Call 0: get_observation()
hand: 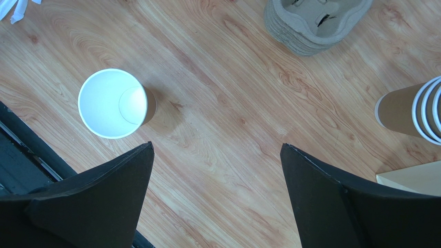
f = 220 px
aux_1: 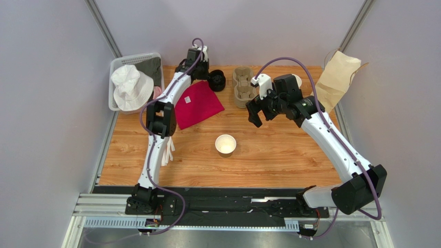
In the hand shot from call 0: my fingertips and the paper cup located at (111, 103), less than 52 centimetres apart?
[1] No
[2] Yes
[2]

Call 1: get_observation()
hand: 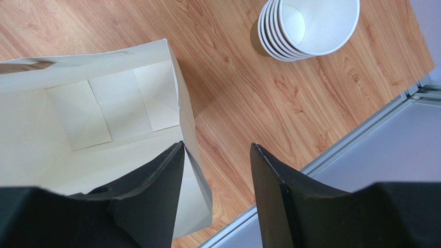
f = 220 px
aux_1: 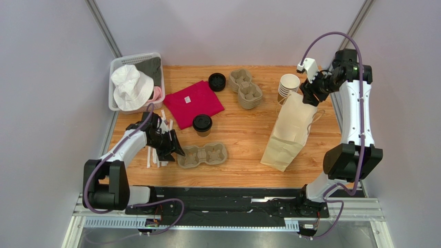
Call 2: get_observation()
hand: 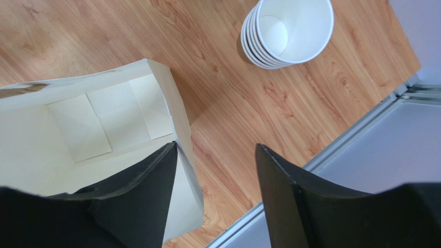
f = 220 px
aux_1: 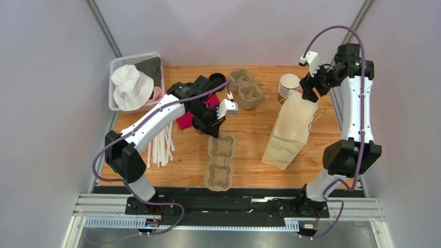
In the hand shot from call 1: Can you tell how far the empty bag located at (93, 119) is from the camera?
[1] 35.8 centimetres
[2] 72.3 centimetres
[1]

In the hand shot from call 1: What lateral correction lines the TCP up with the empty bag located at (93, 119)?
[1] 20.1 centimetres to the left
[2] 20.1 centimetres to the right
[1]

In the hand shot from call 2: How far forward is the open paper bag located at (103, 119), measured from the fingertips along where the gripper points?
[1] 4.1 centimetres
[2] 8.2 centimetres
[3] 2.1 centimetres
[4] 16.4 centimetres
[4]

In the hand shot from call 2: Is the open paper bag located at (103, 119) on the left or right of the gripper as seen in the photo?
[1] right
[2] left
[2]

